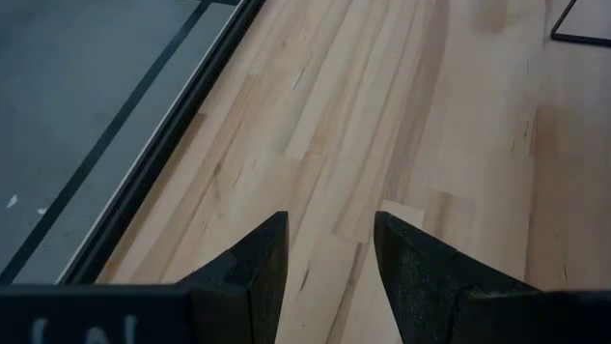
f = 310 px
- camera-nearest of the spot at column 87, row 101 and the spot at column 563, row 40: The spot at column 563, row 40
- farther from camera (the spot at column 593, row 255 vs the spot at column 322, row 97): The spot at column 322, row 97
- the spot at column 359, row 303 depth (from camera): 0.279 m
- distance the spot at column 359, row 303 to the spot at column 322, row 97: 0.239 m
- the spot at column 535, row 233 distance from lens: 0.287 m
